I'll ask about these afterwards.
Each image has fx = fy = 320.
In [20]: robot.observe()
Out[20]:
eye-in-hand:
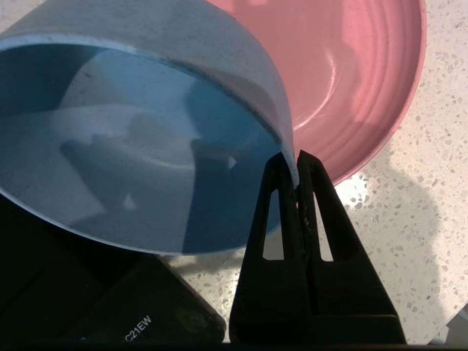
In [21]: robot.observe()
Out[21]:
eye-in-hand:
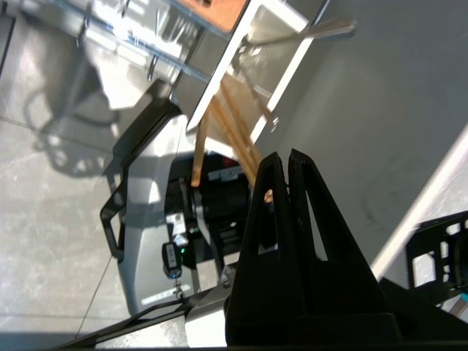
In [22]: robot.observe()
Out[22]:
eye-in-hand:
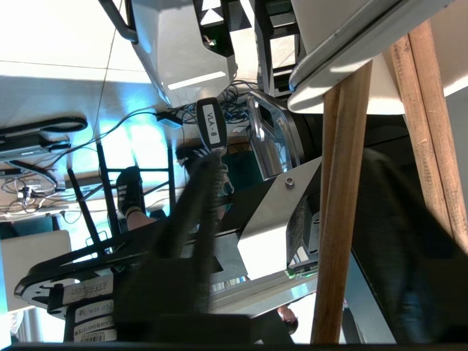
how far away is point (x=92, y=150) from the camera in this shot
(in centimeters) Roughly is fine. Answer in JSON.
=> {"answer_cm": 156}
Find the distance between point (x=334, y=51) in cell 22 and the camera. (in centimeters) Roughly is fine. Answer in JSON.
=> {"answer_cm": 8}
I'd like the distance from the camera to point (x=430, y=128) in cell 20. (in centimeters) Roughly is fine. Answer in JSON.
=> {"answer_cm": 18}
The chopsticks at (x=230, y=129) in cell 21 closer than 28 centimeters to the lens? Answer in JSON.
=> {"answer": false}
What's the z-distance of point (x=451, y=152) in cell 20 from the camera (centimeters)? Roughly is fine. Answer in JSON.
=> {"answer_cm": 18}
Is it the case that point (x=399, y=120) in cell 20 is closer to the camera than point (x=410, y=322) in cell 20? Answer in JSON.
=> {"answer": true}
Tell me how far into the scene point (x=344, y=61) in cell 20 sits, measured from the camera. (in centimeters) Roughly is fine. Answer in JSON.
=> {"answer_cm": 19}
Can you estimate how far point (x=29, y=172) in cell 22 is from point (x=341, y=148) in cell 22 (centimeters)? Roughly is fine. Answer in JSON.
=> {"answer_cm": 183}
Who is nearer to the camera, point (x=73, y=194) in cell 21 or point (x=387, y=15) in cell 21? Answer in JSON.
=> {"answer": "point (x=387, y=15) in cell 21"}
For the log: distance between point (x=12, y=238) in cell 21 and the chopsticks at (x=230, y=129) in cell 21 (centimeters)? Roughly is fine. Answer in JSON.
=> {"answer_cm": 85}
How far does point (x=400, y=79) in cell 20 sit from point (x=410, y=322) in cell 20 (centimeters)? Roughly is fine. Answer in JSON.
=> {"answer_cm": 15}
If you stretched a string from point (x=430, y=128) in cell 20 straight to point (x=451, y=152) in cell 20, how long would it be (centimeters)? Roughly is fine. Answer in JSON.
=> {"answer_cm": 2}
